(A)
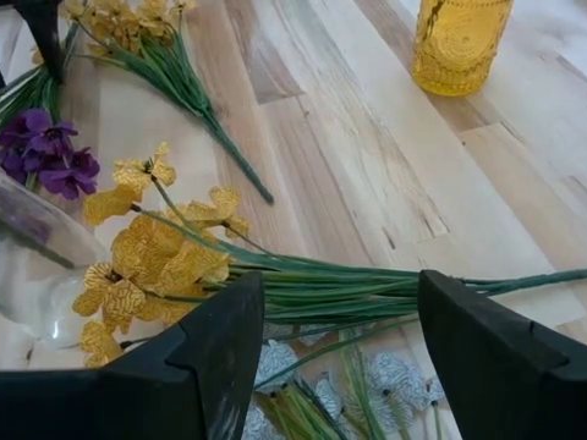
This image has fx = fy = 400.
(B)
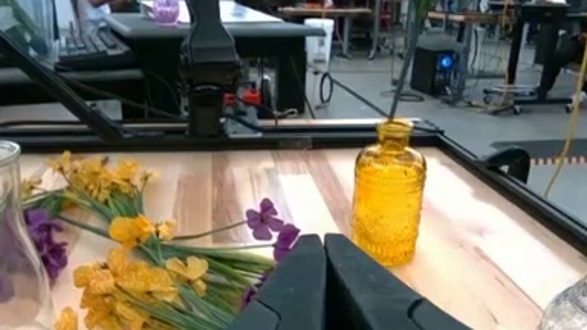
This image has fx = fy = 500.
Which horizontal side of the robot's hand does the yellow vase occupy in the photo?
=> Right.
